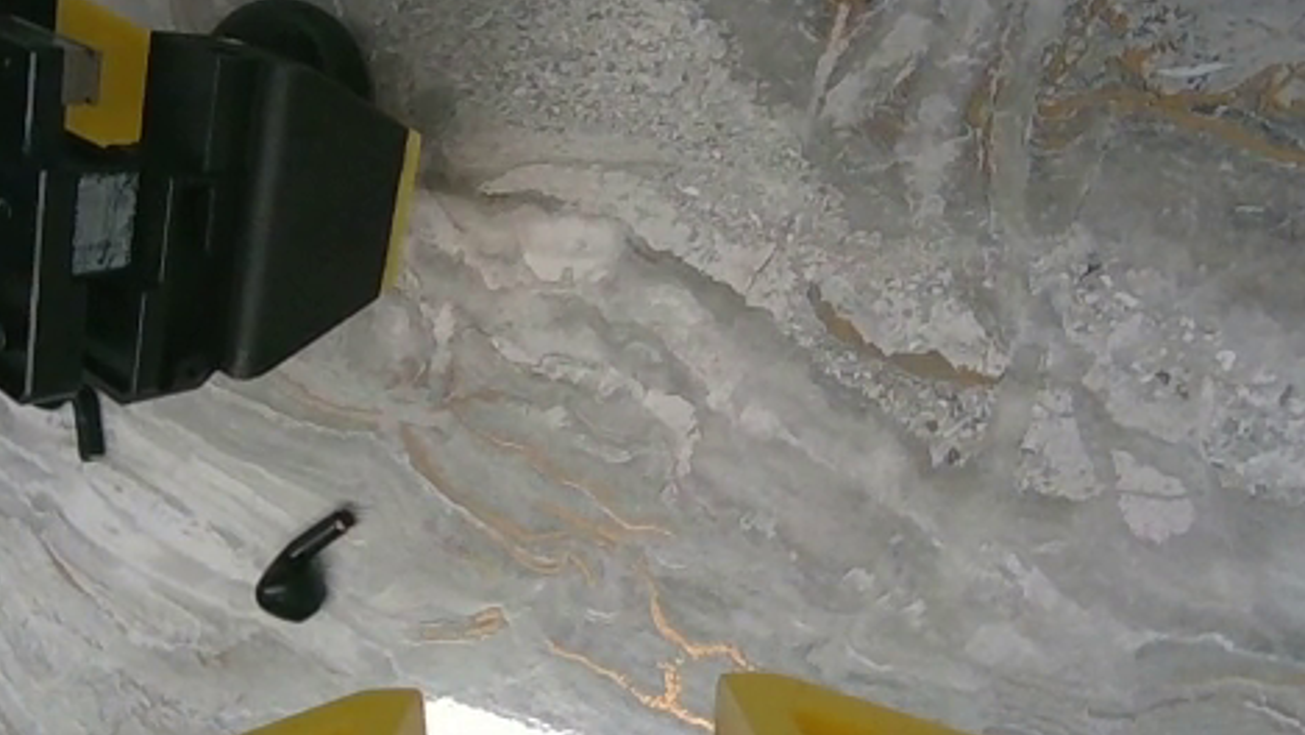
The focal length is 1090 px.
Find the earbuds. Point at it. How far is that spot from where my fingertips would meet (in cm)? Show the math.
Where the fingertips would meet: at (569, 730), depth: about 9.3 cm
Earbuds: at (304, 563), depth: about 27.3 cm
Ahead = object depth - fingertip depth = 27.3 - 9.3 = 18.0 cm
Right of the fingertips: about -6.5 cm
Down from the fingertips: about 2.6 cm
Total distance = sqrt(ahead^2 + right^2 + down^2) = sqrt(18.0^2 + (-6.5)^2 + 2.6^2) = 19.3 cm
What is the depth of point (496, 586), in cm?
25.3
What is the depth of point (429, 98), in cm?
26.2
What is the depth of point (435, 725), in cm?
26.0
